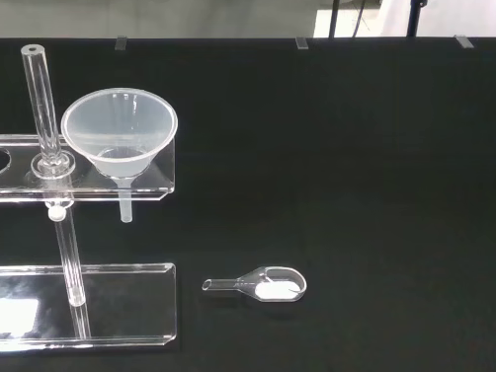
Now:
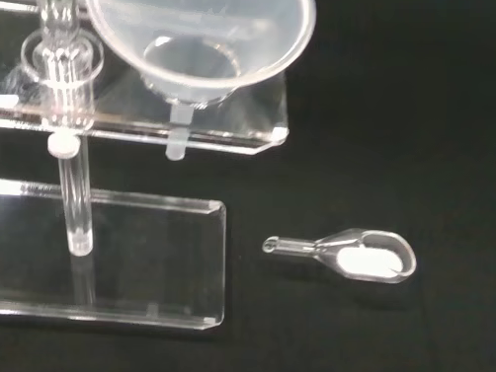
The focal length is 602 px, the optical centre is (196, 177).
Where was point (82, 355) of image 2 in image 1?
[82, 367]
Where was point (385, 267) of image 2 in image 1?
[287, 290]
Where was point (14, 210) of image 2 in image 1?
[31, 284]
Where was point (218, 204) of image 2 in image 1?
[170, 265]
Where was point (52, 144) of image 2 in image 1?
[50, 213]
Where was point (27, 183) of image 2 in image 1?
[39, 266]
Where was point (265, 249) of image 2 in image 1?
[203, 288]
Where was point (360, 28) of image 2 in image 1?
[268, 143]
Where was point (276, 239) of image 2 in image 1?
[210, 280]
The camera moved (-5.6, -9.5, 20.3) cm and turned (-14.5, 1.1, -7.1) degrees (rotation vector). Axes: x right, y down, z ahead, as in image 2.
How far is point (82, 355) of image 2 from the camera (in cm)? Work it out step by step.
Match in image 1: (82, 367)
Lens distortion: small
With the camera's turn undone = (82, 367) rotated by (14.5, -1.1, 7.1) degrees = (62, 194)
Disparity in y = 194 - 355 = -161 px
Pixels from centre = 194 - 177 = 17 px
Depth = (focal length * move down - pixels from centre * move ahead) / disparity = (602 * (-9.5) - 17 * 20.3) / (-161) = (-5719 - 345.1) / (-161) = -6064.1 / (-161) = 37.7 cm
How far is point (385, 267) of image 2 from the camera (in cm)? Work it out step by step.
Match in image 1: (287, 290)
Lens distortion: small
With the camera's turn undone = (287, 290) rotated by (14.5, -1.1, 7.1) degrees = (269, 146)
Disparity in y = 146 - 267 = -121 px
Pixels from centre = 146 - 177 = -31 px
Depth = (focal length * move down - pixels from centre * move ahead) / disparity = (602 * (-9.5) - (-31) * 20.3) / (-121) = (-5719 - (-629.3)) / (-121) = -5089.7 / (-121) = 42.1 cm
